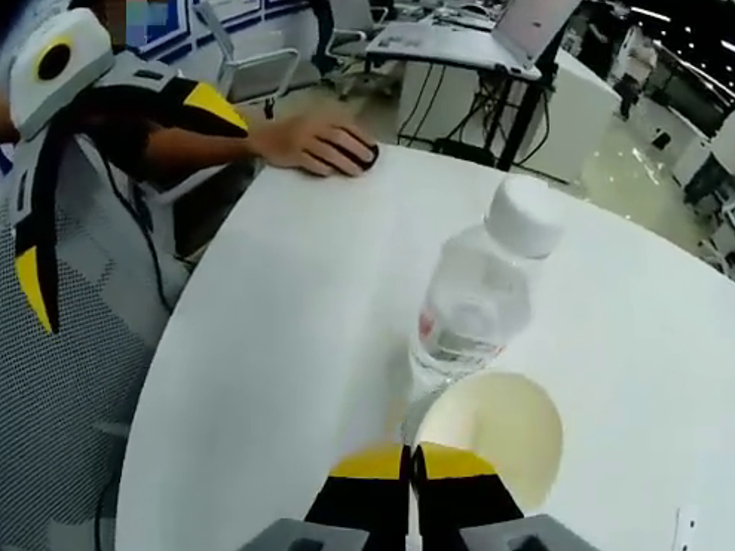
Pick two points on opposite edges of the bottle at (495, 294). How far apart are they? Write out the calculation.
Real size ≈ 5.2 cm
Edge pixels: (433, 272), (530, 307)
Size in pixels = √((530 - 433)² + (307 - 272)²) = 103 px
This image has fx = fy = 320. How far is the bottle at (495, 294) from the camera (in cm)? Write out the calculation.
Depth = focal length · real size / size in pixels = 320 · 5.2 / 103 = 16.2 cm
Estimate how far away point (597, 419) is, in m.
0.255
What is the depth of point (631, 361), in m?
0.295
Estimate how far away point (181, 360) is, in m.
0.222
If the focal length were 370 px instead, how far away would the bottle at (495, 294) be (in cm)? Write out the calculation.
Depth = focal length · real size / size in pixels = 370 · 5.2 / 103 = 18.7 cm
